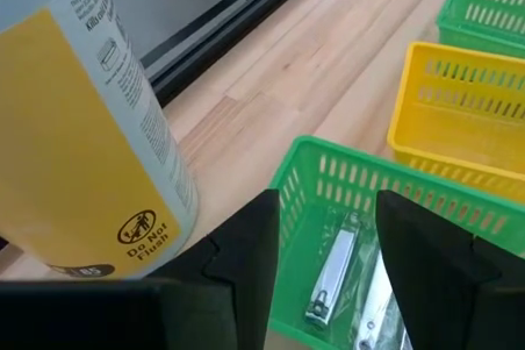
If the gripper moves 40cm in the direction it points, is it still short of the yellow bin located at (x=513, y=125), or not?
No
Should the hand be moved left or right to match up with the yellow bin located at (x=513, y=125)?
Should be right.
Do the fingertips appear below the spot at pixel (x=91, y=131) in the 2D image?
Yes.
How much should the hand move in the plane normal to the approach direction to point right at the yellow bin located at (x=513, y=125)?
Shift 17.2cm to the right and 3.7cm down.
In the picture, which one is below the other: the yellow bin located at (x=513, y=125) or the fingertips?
In the picture, the fingertips are below the yellow bin located at (x=513, y=125).
